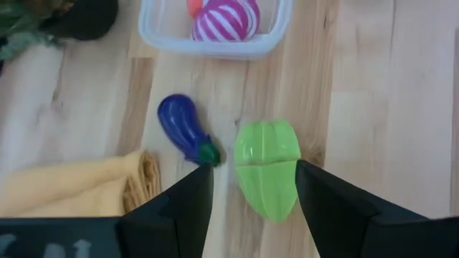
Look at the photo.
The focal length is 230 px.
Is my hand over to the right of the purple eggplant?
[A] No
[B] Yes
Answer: [B] Yes
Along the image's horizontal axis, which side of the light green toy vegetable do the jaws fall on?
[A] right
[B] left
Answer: [B] left
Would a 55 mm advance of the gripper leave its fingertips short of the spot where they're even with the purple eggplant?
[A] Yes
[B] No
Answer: [A] Yes
